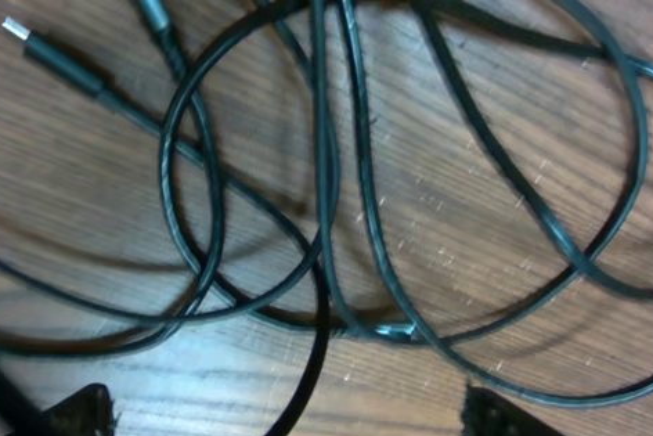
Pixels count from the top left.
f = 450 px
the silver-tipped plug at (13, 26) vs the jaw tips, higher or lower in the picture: Higher.
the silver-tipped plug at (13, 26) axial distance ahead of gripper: 0.08 meters.
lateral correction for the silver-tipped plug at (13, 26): Left.
